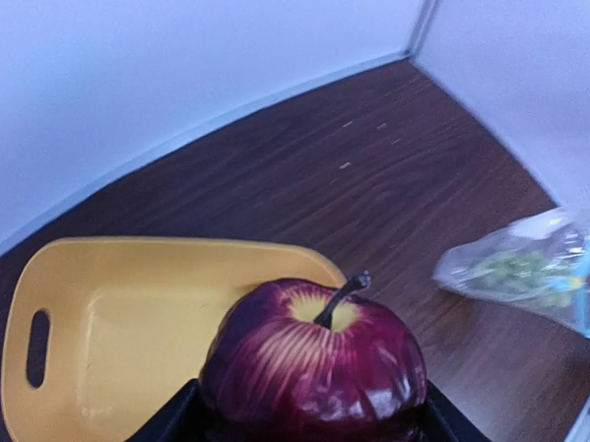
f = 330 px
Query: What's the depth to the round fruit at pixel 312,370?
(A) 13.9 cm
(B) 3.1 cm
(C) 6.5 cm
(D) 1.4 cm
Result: C
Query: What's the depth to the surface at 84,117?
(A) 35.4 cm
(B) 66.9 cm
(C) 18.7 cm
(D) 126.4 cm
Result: A
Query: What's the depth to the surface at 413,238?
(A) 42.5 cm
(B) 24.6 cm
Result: A
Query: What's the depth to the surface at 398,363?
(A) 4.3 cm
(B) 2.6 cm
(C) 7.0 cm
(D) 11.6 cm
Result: C
